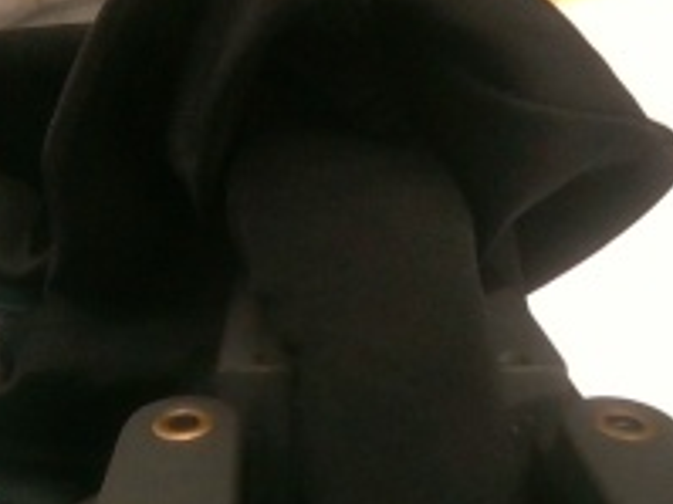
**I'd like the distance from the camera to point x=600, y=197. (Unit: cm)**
Its depth is about 11.8 centimetres.

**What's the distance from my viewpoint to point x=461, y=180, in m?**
Somewhere near 0.099 metres.

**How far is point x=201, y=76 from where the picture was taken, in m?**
Looks like 0.101 metres.

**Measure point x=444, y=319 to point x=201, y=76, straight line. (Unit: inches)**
About 1.9 inches.

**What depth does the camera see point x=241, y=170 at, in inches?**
The camera is 3.8 inches from point x=241, y=170.

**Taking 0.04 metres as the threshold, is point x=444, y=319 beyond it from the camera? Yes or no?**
Yes

